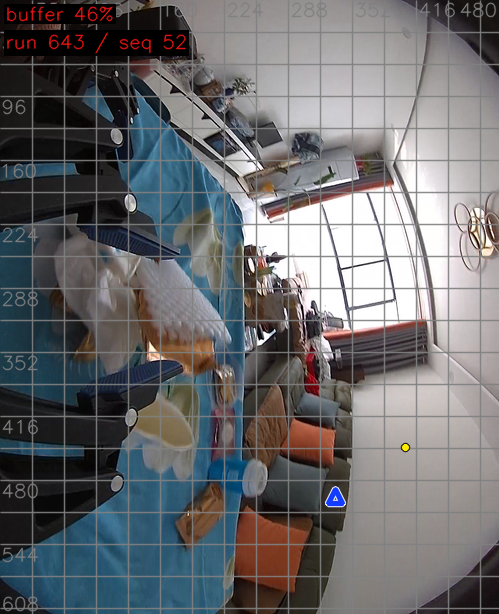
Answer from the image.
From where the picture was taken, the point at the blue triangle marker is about one hundred ten centimetres away.
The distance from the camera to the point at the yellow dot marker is one hundred forty-six centimetres.
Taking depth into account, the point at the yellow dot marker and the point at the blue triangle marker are ninety-eight centimetres apart.
